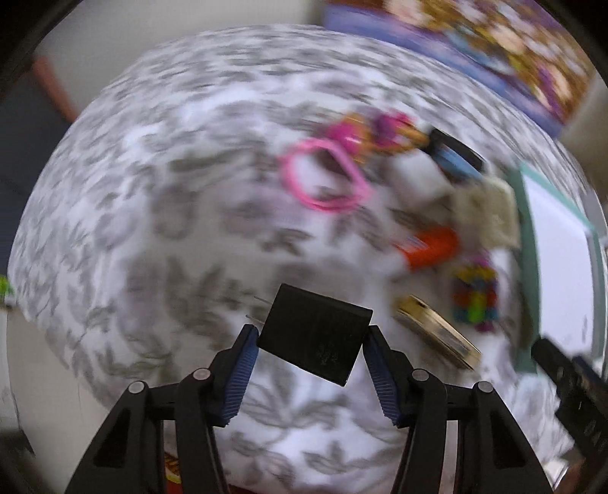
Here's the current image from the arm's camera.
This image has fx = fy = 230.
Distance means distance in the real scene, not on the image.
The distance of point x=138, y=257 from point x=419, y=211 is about 25 cm.
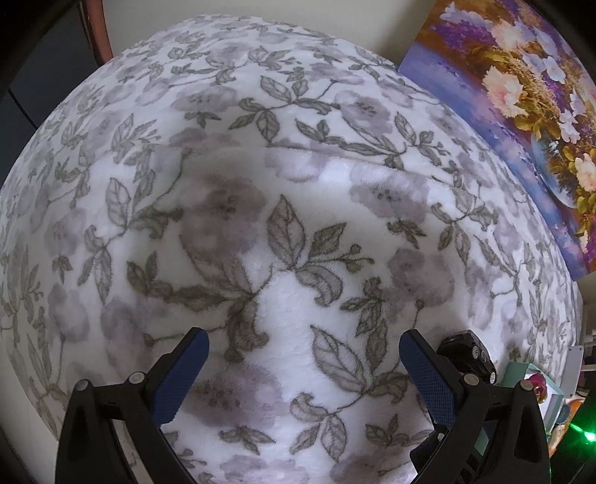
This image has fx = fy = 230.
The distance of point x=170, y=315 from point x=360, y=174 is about 17 cm.
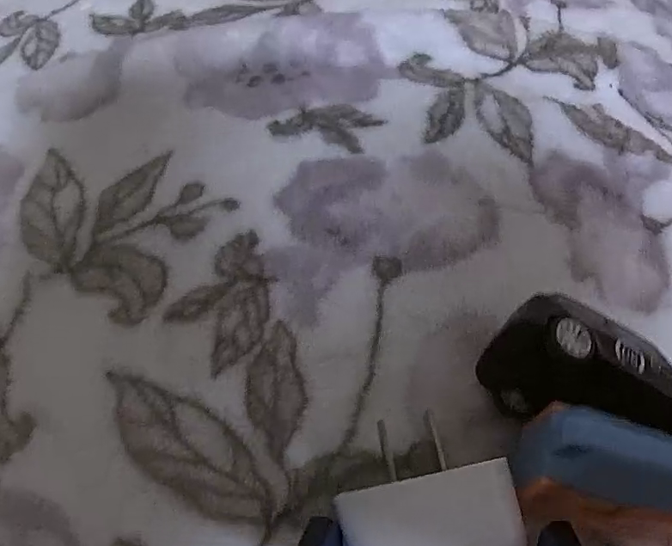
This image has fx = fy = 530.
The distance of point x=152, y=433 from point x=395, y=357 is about 7 cm.
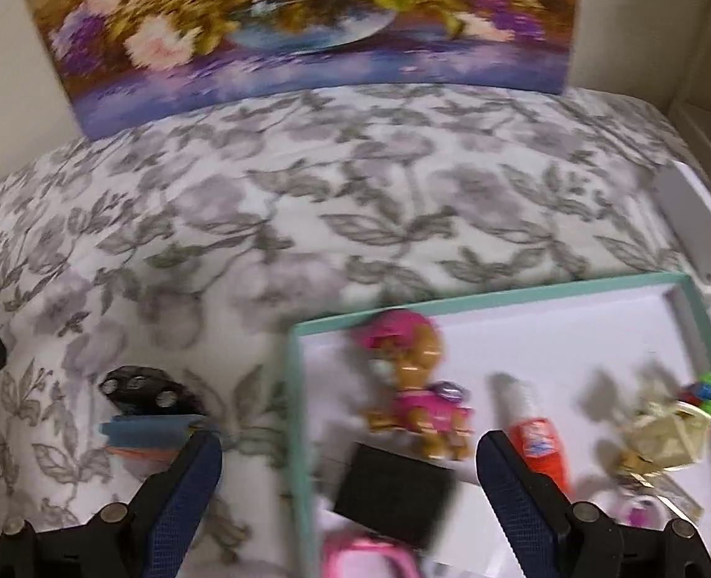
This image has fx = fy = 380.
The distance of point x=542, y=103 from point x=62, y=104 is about 63 cm.
